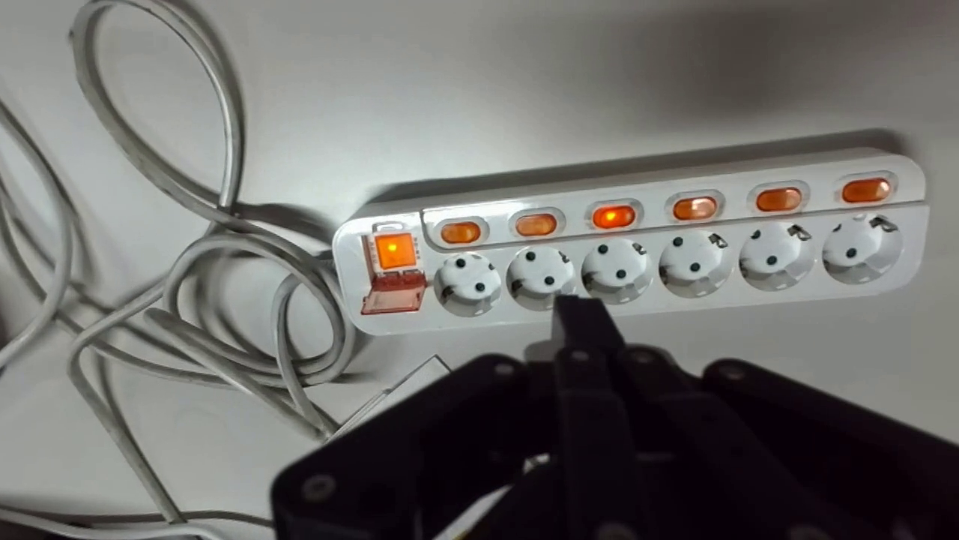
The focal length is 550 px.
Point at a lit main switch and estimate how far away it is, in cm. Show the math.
Location: (396, 250)
Opposite edges: (377, 253), (414, 248)
Apparent size = √((414 - 377)² + (253 - 248)²) = 37 px
Physical size ≈ 2.2 cm
Distance from the camera = focal length × physical size / apparent size = 550 × 2.2 / 37 = 32.7 cm
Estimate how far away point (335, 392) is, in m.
0.396
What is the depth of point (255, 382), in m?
0.362
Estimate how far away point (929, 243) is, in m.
0.326
